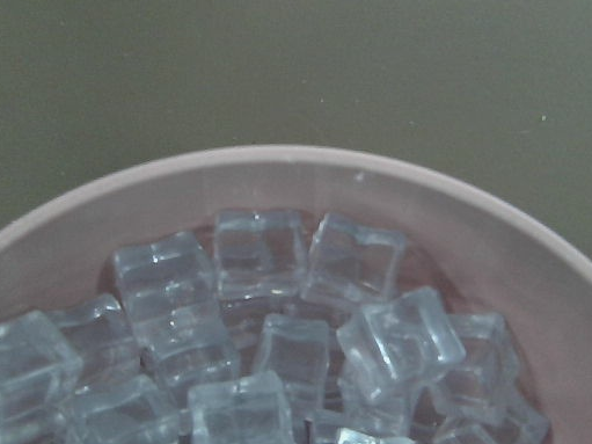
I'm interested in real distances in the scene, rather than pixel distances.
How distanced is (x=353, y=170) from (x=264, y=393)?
0.07 metres

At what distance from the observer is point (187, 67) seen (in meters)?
0.21

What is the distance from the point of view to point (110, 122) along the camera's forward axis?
214 mm

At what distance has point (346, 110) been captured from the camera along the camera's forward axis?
0.21 m

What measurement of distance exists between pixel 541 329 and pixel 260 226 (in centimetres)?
8.7

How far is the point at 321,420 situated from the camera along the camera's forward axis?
6.09 inches

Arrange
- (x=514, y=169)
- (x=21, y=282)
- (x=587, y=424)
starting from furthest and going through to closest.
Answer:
1. (x=514, y=169)
2. (x=587, y=424)
3. (x=21, y=282)

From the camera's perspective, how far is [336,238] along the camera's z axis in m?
0.15

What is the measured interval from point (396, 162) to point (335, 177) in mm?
64

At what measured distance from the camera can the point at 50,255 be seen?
12.9 centimetres

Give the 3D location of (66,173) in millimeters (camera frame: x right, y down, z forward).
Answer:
(-90, -19, 213)

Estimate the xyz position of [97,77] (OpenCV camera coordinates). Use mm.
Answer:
(-78, -57, 215)

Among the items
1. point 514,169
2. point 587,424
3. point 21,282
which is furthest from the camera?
point 514,169

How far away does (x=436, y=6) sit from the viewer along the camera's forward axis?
0.709ft

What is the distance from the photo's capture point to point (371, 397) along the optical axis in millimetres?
137

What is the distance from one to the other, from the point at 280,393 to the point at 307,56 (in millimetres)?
131

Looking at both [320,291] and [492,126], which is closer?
[320,291]

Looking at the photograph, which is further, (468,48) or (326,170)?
(468,48)

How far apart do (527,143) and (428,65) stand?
0.05m

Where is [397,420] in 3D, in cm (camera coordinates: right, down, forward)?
(2.9, 5.7, 15.3)

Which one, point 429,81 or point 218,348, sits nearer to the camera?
point 218,348

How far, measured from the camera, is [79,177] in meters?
0.21

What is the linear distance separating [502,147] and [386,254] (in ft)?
0.29
